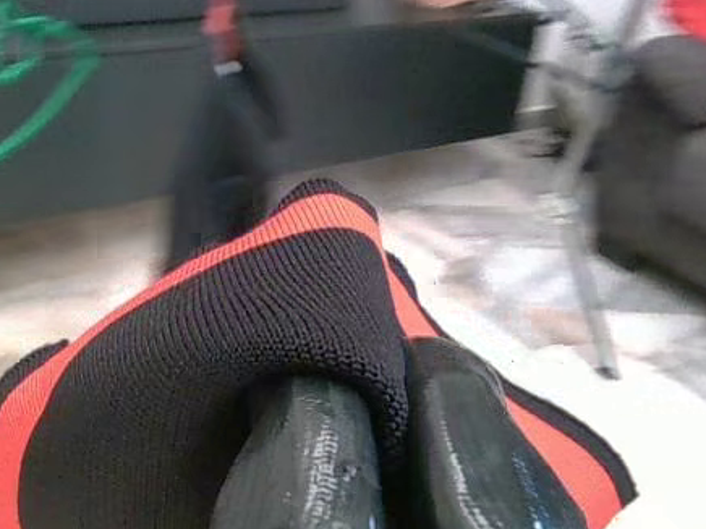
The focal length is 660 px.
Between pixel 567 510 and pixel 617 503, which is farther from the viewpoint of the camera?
pixel 617 503

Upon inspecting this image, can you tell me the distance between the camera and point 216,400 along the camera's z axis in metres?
0.08

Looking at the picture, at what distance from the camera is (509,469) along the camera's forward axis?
6.2cm

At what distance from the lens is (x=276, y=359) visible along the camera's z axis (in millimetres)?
71

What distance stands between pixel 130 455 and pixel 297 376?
0.096 feet

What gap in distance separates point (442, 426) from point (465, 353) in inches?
0.65

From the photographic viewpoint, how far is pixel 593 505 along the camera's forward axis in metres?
0.12

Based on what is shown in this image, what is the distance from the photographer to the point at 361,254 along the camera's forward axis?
9.0 cm

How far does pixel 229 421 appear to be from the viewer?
77 mm

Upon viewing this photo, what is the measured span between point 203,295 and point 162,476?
0.079 ft

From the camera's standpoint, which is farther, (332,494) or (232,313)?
(232,313)

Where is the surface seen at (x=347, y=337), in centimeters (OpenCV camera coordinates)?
(-0.1, 0.8, 7.3)

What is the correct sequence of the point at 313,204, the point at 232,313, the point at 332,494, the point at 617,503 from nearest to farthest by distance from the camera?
1. the point at 332,494
2. the point at 232,313
3. the point at 313,204
4. the point at 617,503

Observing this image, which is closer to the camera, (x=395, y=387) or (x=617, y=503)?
(x=395, y=387)

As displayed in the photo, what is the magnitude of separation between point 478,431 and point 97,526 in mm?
58

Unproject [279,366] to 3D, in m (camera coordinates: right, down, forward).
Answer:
(-0.008, 0.011, 0.071)

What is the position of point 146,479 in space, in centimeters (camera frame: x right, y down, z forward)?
(-2.7, 2.8, 8.3)

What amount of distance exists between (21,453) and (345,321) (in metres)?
0.06

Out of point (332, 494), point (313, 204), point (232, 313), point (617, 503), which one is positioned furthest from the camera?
point (617, 503)

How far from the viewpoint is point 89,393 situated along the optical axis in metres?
0.09

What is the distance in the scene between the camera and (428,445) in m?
0.07

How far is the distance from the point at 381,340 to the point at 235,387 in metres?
0.02

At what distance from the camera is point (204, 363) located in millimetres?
76
